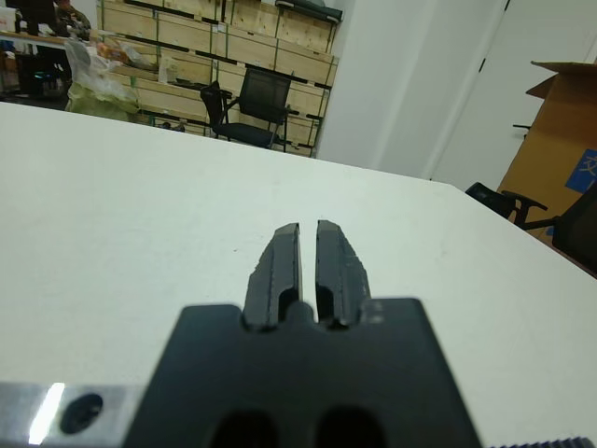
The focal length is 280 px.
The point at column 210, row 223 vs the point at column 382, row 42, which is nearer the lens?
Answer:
the point at column 210, row 223
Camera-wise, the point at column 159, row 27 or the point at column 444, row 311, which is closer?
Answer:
the point at column 444, row 311
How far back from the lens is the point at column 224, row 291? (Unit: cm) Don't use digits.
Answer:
twenty centimetres
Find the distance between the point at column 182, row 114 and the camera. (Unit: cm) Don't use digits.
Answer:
two hundred nineteen centimetres
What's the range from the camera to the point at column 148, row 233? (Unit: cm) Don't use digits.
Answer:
twenty-four centimetres
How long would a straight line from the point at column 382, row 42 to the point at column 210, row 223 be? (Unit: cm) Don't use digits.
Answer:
two hundred forty centimetres
